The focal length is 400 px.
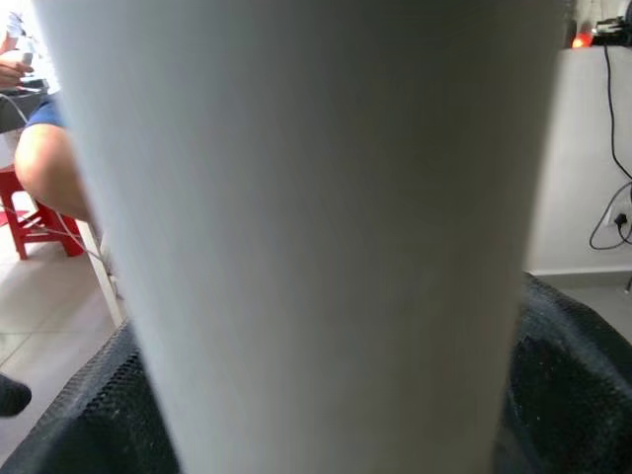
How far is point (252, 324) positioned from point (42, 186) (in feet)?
3.502

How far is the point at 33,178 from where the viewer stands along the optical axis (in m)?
0.901

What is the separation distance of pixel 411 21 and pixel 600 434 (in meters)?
0.062

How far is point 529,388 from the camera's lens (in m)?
0.068

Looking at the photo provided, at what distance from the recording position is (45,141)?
0.912 meters

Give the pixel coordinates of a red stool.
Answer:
(30, 222)

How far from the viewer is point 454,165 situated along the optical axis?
47mm

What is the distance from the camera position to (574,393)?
6.0cm

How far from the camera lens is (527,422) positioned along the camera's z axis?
6.9 cm

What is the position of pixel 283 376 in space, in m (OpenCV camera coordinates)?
(-0.005, 0.020, 0.055)

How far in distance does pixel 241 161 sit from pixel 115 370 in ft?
0.138

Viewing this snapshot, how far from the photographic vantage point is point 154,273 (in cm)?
5.4

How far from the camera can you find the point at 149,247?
0.178ft

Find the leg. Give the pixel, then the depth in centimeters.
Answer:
[326, 238], 4.8 centimeters

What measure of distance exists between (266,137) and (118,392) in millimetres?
46

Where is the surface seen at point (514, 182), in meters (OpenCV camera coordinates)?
(0.025, -0.006, 0.051)
